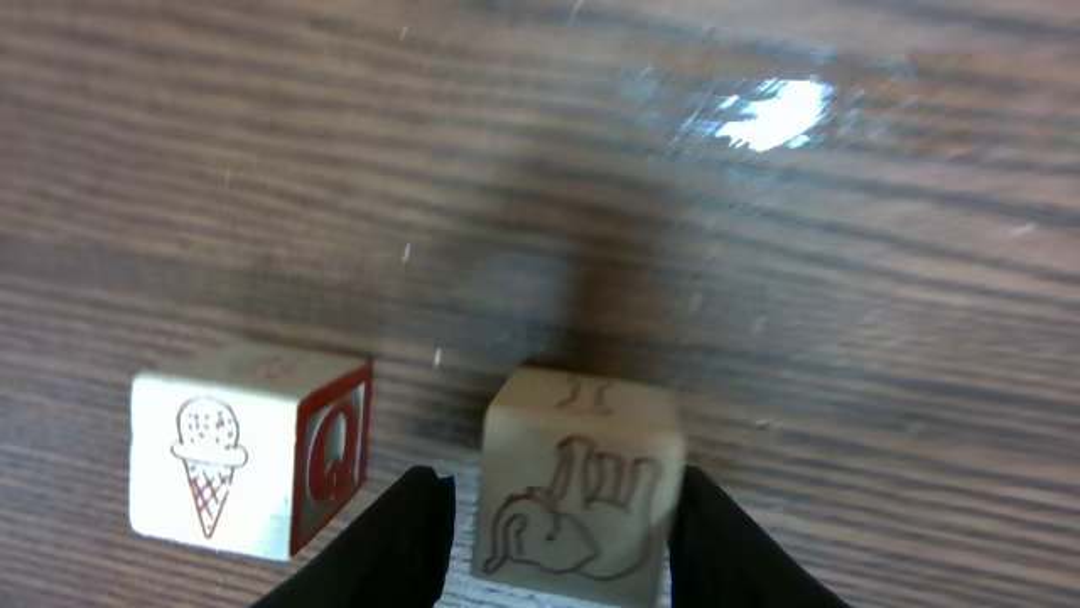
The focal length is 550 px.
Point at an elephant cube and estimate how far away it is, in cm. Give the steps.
Location: (583, 436)
Edge pixels: (483, 470), (676, 502)
Size in pixels = √((676 - 483)² + (502 - 470)²) = 196 px
Physical size ≈ 2.9 cm
Depth = focal length · physical size / size in pixels = 550 · 2.9 / 196 = 8.1 cm
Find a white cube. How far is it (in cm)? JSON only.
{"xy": [253, 411], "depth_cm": 9.0}
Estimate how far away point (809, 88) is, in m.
0.10
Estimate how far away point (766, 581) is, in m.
0.06
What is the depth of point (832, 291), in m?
0.10
